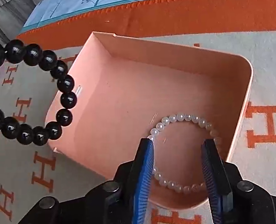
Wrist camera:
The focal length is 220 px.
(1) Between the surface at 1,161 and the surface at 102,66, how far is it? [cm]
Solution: 23.7 cm
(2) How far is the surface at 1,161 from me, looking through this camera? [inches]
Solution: 11.8 in
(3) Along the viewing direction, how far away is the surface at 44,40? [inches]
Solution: 14.4 in
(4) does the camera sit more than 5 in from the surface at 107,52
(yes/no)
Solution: yes
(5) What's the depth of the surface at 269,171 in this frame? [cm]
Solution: 15.1 cm
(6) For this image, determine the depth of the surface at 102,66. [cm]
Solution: 25.6 cm
